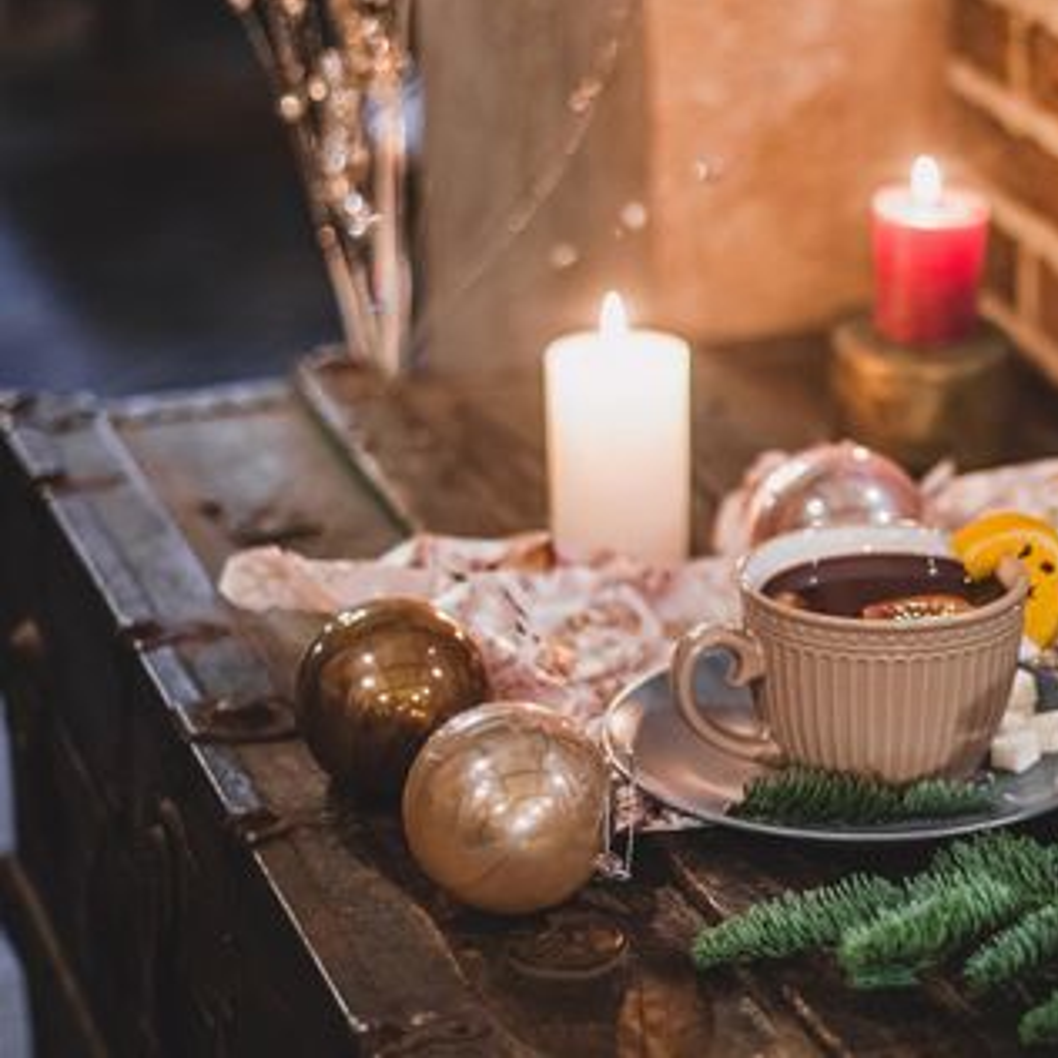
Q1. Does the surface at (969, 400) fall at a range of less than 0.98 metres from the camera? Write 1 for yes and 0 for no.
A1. 0

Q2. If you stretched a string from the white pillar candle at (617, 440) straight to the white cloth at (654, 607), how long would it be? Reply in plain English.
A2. The actual distance between the white pillar candle at (617, 440) and the white cloth at (654, 607) is close to 0.07 metres.

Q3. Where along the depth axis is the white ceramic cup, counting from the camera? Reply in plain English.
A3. Relative to the camera, the white ceramic cup sits at a depth of 1.43 metres.

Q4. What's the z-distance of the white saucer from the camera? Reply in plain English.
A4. In camera coordinates, the white saucer has a depth of 1.47 metres.

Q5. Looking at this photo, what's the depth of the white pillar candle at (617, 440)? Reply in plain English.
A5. The white pillar candle at (617, 440) appears at a camera distance of 1.64 metres.

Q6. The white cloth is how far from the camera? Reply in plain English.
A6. The white cloth appears at a camera distance of 1.61 metres.

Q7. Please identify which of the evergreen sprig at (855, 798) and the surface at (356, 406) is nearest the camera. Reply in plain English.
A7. Between the evergreen sprig at (855, 798) and the surface at (356, 406), the one that comes first in depth is the evergreen sprig at (855, 798).

